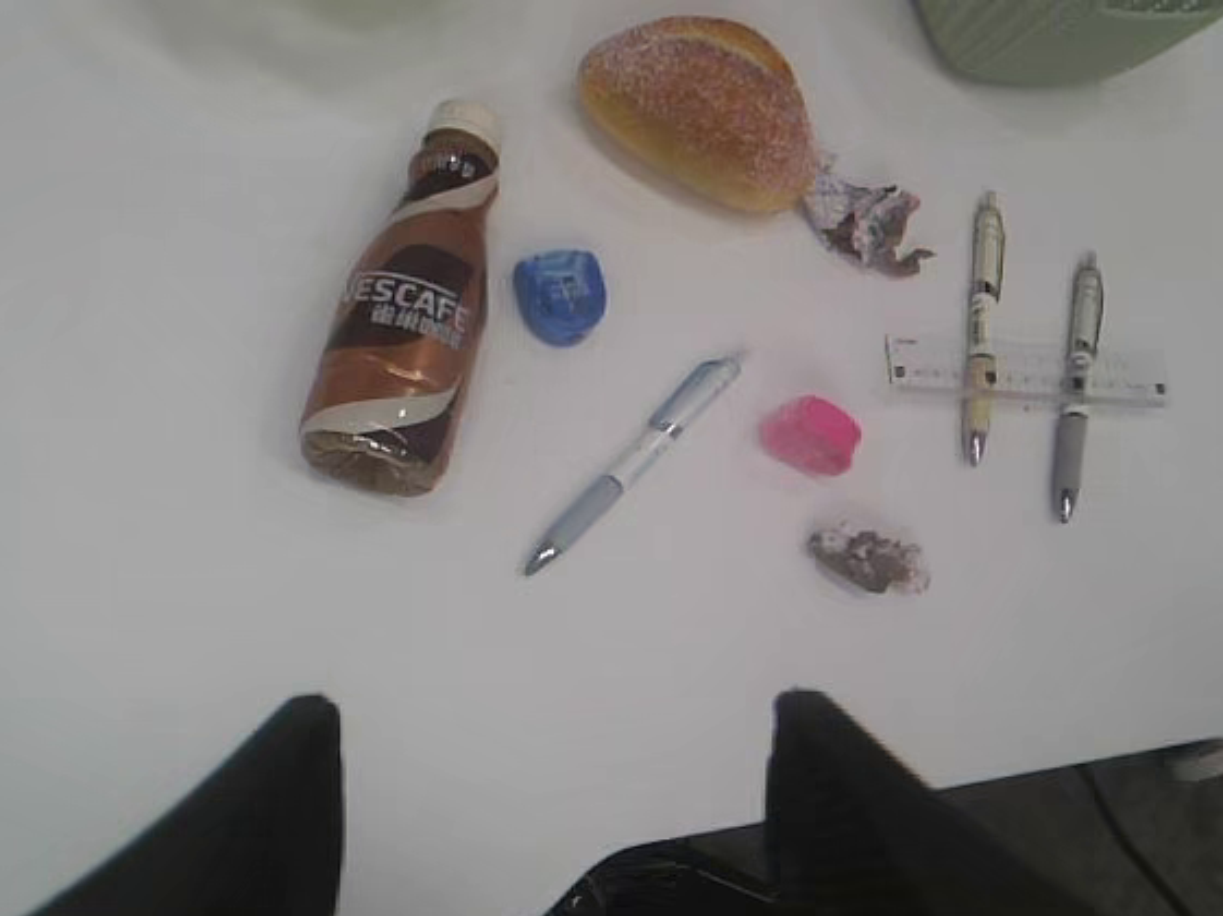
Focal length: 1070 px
<question>What gripper opening do I need for the bottle at (400, 332) (m)?</question>
<answer>0.054 m</answer>
<question>longest dimension the bottle at (400, 332)
(Unit: m)</question>
<answer>0.165 m</answer>
